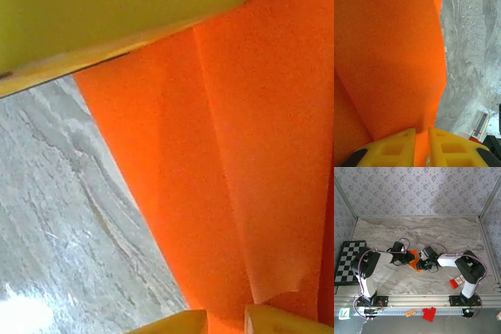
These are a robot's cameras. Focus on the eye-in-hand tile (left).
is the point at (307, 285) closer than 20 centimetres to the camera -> yes
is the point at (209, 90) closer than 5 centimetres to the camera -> no
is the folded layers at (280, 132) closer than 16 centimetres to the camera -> yes
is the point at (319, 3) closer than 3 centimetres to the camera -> no
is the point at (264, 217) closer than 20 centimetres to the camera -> yes
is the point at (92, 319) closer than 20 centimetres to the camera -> yes
